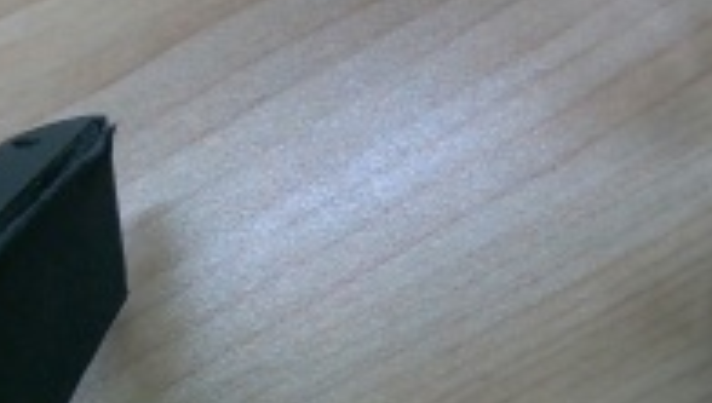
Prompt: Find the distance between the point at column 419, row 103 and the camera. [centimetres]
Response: around 11.7 cm

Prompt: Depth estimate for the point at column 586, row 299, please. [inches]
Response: around 4.3 in

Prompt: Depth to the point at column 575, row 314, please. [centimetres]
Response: around 10.9 cm

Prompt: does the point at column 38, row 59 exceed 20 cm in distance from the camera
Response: nope

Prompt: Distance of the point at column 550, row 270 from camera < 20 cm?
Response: yep

